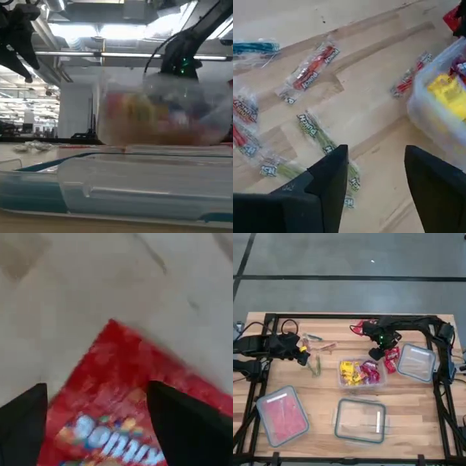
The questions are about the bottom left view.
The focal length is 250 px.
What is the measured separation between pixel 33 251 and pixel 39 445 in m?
0.067

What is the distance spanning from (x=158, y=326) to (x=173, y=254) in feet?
0.088

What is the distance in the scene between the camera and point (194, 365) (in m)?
0.116

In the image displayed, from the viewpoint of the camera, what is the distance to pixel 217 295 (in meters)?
0.100

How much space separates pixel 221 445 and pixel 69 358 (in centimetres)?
6.0

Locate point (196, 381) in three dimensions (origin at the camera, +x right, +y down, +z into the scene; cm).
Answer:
(3.7, 1.5, 12.2)

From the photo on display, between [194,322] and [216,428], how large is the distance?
4.7 cm

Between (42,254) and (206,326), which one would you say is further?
(206,326)

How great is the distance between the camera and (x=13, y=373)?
97 mm

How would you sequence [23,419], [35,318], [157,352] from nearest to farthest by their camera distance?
[23,419] → [35,318] → [157,352]

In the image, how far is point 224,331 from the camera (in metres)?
0.110

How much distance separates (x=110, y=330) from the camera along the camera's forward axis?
0.096m

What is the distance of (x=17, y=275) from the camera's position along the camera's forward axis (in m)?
0.077

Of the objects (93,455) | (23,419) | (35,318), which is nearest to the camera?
(23,419)

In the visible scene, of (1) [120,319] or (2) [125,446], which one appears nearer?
(1) [120,319]

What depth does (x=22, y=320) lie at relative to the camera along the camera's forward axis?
0.086 metres

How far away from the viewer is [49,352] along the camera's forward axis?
0.096 m

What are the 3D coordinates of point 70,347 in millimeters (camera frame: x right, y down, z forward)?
(-18, -1, 97)

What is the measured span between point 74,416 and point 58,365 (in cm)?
3.0

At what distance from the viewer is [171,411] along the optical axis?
0.282ft

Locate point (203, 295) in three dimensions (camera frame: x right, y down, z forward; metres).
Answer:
(0.032, -0.020, 0.098)

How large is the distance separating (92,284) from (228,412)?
10.1cm

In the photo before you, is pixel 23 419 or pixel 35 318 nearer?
pixel 23 419
